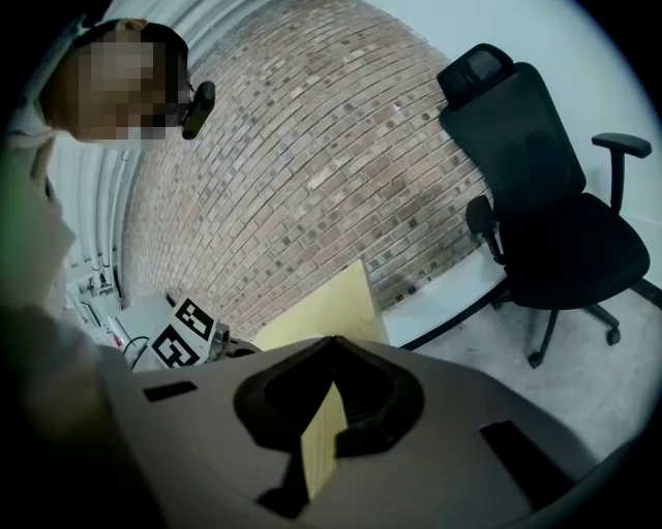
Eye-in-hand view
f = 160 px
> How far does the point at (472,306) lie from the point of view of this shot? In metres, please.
approximately 0.656 metres
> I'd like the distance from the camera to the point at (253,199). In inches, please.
approximately 27.6 inches
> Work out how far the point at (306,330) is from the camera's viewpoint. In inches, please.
approximately 14.2 inches
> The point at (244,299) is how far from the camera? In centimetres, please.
approximately 91.0 centimetres
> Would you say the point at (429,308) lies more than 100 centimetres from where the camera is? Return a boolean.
false
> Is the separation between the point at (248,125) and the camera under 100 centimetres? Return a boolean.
true
